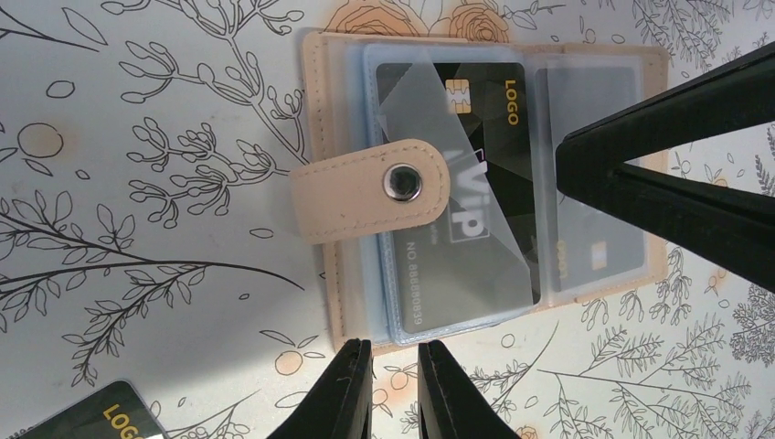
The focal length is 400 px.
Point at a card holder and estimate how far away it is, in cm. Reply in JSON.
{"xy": [348, 209], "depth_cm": 10.3}
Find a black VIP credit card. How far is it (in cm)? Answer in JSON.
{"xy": [111, 415], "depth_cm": 10.7}
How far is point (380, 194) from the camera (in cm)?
10.1
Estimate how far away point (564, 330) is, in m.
0.167
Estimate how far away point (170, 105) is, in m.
0.109
